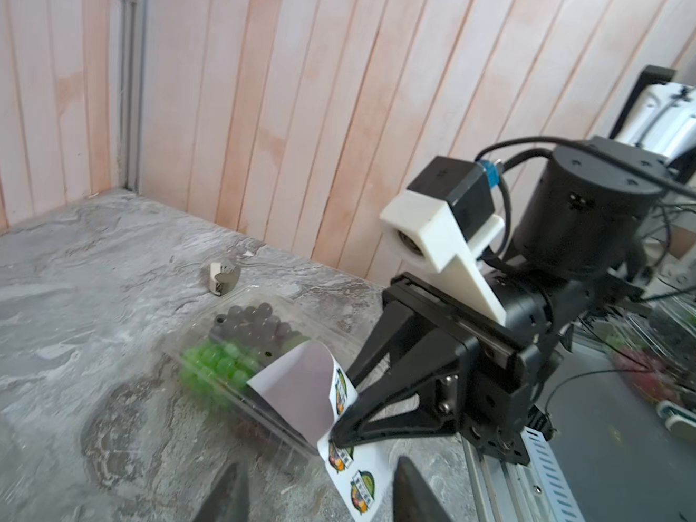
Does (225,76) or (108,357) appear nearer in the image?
(108,357)

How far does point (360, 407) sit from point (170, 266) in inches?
18.29

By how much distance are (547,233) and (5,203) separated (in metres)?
0.709

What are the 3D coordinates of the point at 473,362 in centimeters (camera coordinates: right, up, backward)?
(7.0, -5.4, -20.7)

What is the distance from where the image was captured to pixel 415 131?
0.710m

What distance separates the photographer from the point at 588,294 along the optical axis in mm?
253

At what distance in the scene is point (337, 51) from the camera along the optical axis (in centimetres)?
67.2

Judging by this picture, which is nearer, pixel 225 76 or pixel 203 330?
pixel 203 330

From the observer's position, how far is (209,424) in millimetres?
347

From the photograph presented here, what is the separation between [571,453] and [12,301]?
2.401 ft

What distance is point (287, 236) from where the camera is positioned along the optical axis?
2.638 ft

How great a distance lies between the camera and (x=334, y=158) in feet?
2.420

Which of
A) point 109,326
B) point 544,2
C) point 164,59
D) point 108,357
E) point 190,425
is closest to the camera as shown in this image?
point 190,425

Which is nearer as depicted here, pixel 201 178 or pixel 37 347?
pixel 37 347

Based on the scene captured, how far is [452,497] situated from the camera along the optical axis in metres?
0.376

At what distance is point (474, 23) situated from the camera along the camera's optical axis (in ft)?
2.121

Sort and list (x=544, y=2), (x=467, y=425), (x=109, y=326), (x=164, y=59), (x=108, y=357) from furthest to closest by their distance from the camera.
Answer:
1. (x=164, y=59)
2. (x=544, y=2)
3. (x=109, y=326)
4. (x=108, y=357)
5. (x=467, y=425)

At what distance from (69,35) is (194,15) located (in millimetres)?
217

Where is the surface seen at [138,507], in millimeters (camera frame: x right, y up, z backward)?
(-170, -187, -268)

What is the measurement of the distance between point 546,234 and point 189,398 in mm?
355

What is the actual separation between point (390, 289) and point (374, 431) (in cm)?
8.7

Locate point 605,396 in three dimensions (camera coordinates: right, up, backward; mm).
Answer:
(440, -220, -645)

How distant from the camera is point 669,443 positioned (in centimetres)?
59.1
